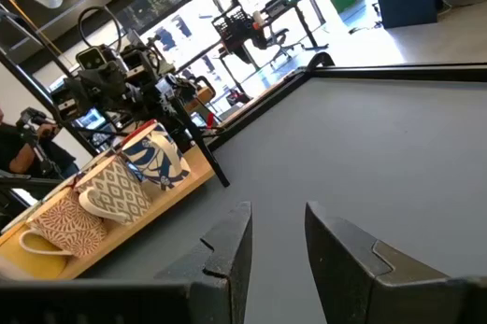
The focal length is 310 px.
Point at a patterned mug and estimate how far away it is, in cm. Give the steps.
Location: (59, 222)
Edge pixels: (37, 208), (83, 256)
Size in pixels = √((83 − 37)² + (256 − 208)²) = 66 px
Real size ≈ 10.8 cm
Distance = focal length × real size / size in pixels = 310 × 10.8 / 66 = 50.7 cm
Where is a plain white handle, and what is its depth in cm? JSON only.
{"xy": [157, 138], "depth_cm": 48.4}
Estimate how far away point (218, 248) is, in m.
0.070
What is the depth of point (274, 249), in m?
0.320
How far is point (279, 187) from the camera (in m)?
0.401
